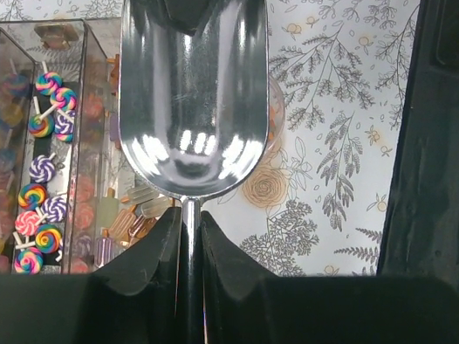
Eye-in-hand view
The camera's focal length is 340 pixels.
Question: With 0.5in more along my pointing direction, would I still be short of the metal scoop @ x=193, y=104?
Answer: yes

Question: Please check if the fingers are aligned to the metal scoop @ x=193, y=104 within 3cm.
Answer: no

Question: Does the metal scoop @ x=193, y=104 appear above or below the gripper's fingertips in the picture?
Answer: above

